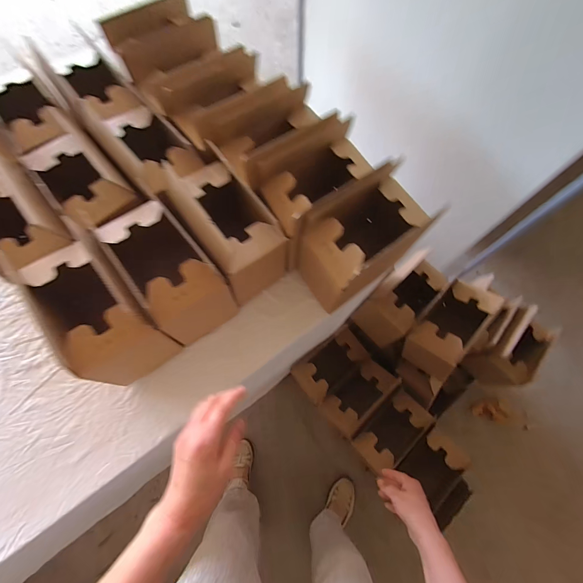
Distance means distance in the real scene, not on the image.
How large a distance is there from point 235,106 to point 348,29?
59.9cm

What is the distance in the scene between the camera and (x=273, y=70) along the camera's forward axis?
2.281 metres

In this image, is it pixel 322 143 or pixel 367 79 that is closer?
pixel 322 143

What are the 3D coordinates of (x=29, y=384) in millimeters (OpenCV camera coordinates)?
(-541, 191, 606)

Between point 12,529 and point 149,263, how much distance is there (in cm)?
64.2

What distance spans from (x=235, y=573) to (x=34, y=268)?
640mm

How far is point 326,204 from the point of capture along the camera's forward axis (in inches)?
20.26

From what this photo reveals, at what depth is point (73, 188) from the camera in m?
0.609

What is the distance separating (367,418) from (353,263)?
0.589m

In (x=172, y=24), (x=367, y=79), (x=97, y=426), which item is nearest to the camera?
(x=97, y=426)

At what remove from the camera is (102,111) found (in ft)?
2.093

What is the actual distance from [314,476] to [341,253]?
1.068 meters

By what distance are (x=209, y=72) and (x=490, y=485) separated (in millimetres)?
1622

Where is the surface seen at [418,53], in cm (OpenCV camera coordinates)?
(34.3, -64.3, 79.3)

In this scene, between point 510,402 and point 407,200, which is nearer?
point 407,200

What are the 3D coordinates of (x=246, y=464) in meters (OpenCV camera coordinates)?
(-0.175, 0.667, 1.132)

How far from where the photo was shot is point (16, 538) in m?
0.508

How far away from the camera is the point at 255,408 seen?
1.174m

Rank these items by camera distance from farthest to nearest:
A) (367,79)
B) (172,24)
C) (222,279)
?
(367,79) → (172,24) → (222,279)

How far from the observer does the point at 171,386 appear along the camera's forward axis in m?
0.600

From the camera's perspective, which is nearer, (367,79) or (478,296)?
(478,296)

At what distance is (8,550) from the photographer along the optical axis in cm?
50.0

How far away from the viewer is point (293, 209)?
541 mm
